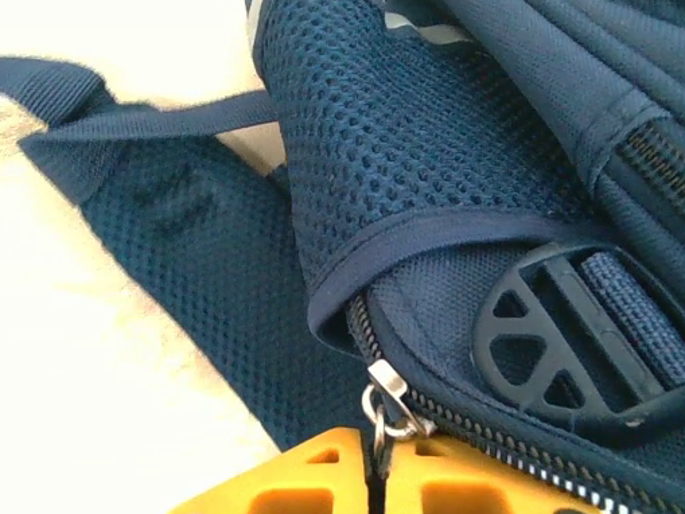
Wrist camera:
Estimate how far from the lens the surface at (529, 404) is. Use mm. Answer: That's 74 mm.
Tell which is farther away: the surface at (595, 328) or the sharp student bag at (509, 116). Answer: The sharp student bag at (509, 116), by depth.
What's the z-distance of the surface at (175, 12) from the camera in mm? Answer: Roughly 221 mm from the viewpoint.
What's the z-distance of the surface at (495, 234) from the camera in mm? Answer: That's 91 mm.
Depth of the surface at (341, 337) from the viewer in mm? Answer: Maybe 99 mm.
Work out how far the surface at (497, 369) is from the camera's viewpoint. Use mm. Answer: About 78 mm from the camera.
Could you estimate how far the surface at (518, 431) is from the camera in mm? Answer: Its depth is about 69 mm.
If you measured straight from the surface at (595, 328) to the sharp student bag at (509, 116) with a ruler, what would you get in mm? Answer: 56 mm
